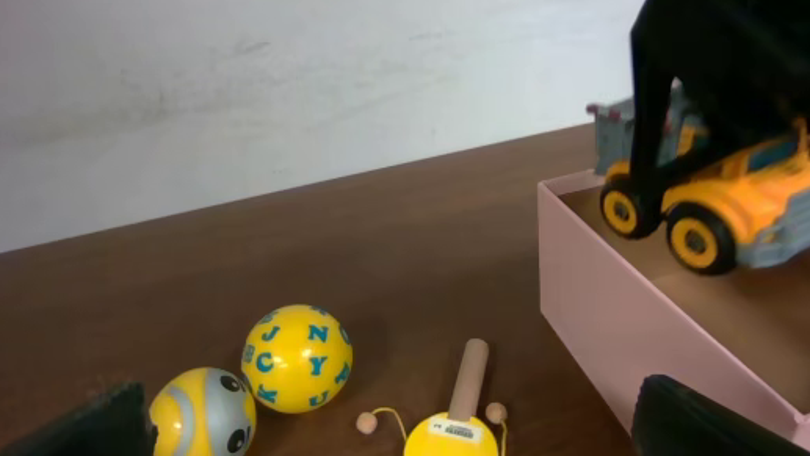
Centering the tool tip on the wooden handle calls for a sideways translation of 0.048 metres to the right.
To line the gripper up with the ball @ x=296, y=350, it needs to move 0.056 metres to the left.
Looking down the gripper's axis, the fingertips are behind the ball @ x=296, y=350 by 0.151 metres.
